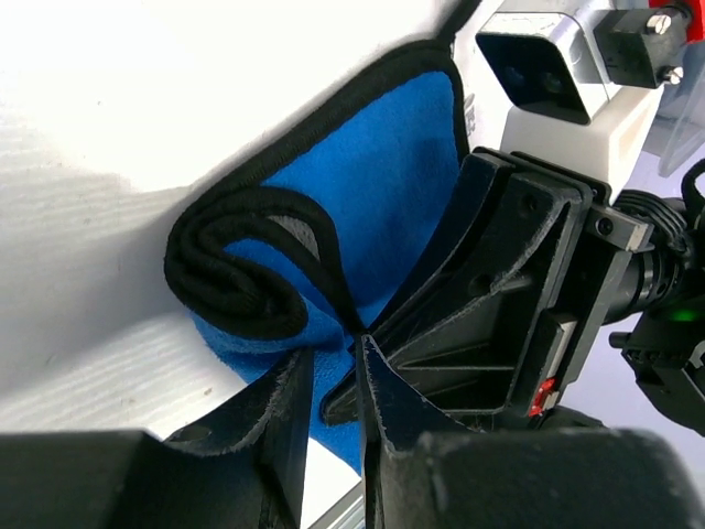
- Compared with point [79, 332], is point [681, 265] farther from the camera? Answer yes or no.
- yes
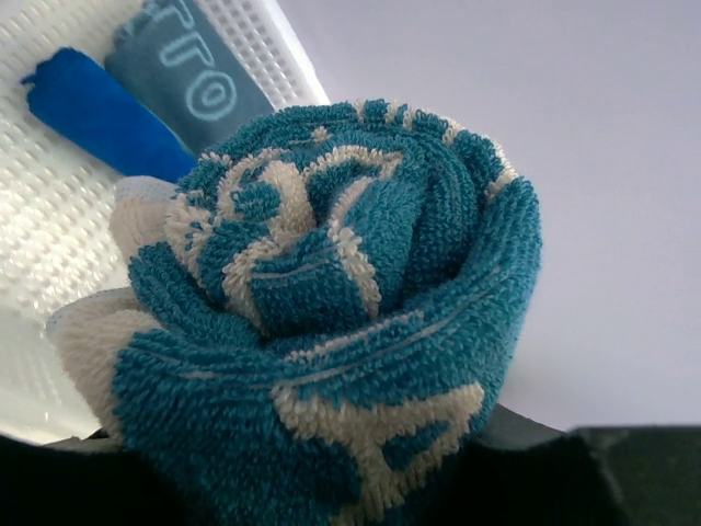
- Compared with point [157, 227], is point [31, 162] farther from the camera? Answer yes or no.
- yes
